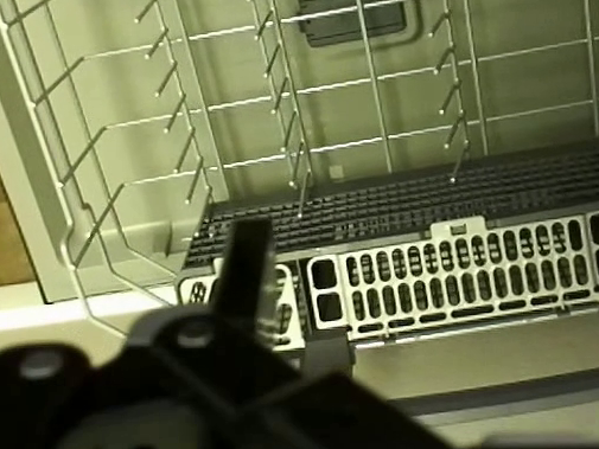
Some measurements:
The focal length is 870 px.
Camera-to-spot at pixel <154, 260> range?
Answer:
35.5 inches
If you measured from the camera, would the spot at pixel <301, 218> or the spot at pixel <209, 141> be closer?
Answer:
The spot at pixel <301, 218>
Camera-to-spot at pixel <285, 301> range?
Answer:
27.2 inches
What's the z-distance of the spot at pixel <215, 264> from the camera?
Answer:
27.1 inches
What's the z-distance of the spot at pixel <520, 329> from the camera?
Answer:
27.1 inches
